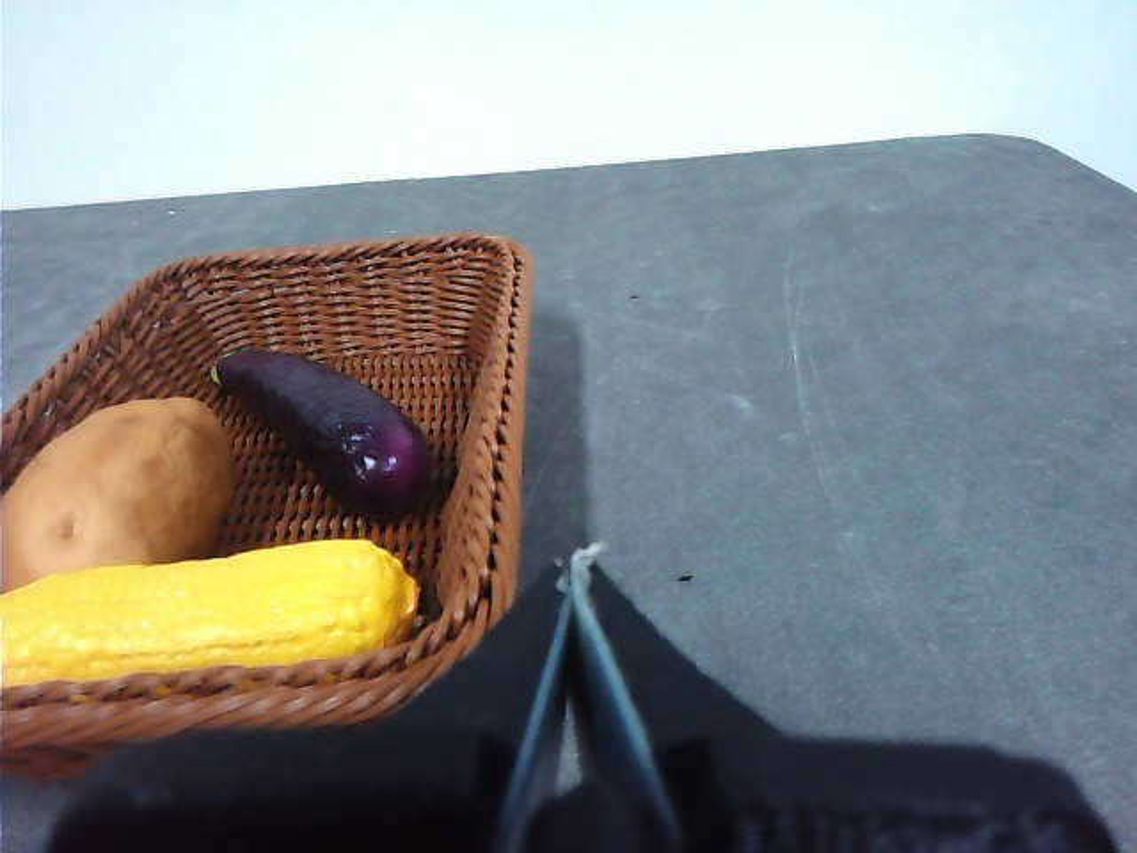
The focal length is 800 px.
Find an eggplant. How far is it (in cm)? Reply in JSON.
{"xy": [329, 427], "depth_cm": 30.2}
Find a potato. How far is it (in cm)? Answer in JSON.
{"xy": [116, 491], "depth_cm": 25.0}
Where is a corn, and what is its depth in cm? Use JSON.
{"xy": [196, 612], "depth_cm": 21.7}
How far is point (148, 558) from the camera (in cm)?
24.9
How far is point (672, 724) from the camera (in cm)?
8.1
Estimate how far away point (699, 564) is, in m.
0.297
